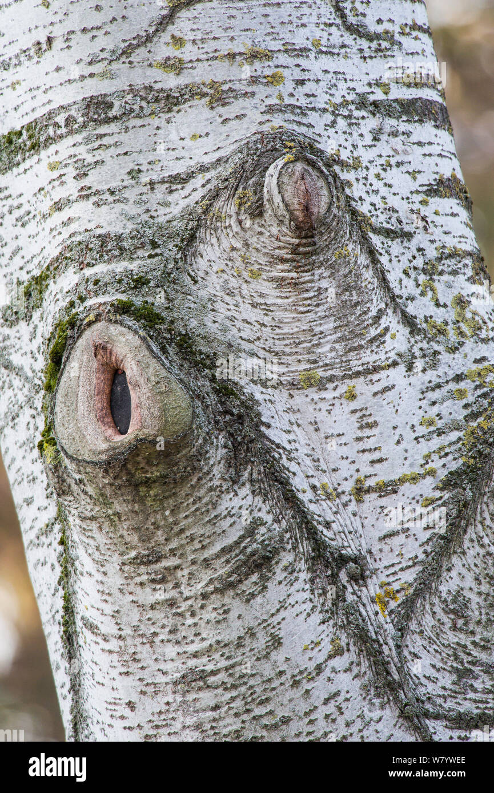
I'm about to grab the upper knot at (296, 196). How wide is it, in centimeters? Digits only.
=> 4.3
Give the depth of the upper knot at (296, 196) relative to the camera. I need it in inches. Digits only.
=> 19.0
